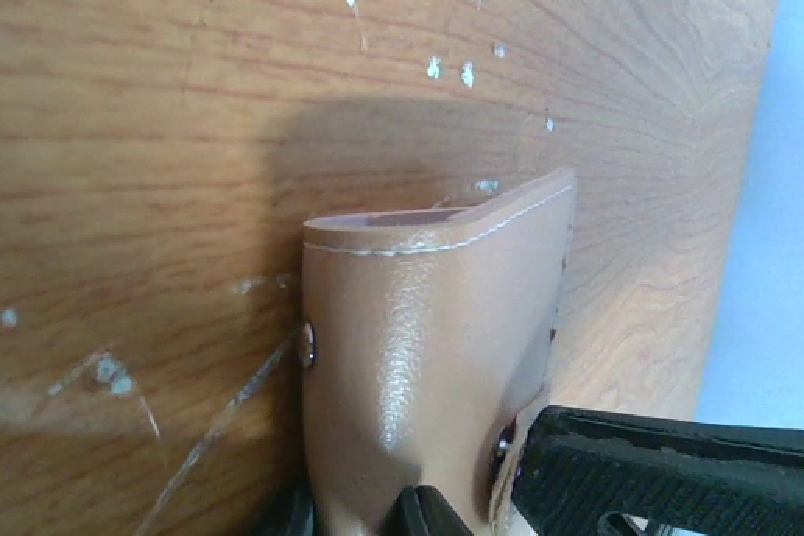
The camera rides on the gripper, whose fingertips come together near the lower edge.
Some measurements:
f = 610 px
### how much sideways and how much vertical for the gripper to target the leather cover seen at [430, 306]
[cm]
Right by 1.0 centimetres / up by 3.8 centimetres.

